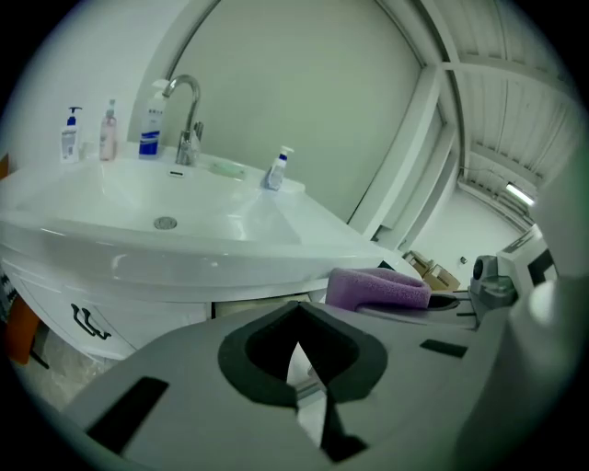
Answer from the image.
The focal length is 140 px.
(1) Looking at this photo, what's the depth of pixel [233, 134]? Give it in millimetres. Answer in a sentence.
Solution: From the lens, pixel [233, 134] is about 546 mm away.
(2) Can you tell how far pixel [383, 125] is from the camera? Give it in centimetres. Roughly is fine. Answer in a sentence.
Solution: Pixel [383, 125] has a depth from the camera of 83 cm.
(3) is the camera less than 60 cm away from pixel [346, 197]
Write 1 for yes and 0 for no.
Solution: 0
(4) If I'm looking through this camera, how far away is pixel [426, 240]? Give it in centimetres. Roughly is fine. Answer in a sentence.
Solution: The estimated depth of pixel [426, 240] from the camera is 264 cm.
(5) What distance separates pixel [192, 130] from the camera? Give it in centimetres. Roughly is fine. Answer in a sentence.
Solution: The distance between the lens and pixel [192, 130] is 29 cm.
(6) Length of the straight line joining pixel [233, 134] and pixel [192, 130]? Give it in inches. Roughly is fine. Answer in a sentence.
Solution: Measured in 3D, the distance from pixel [233, 134] to pixel [192, 130] is 12 in.
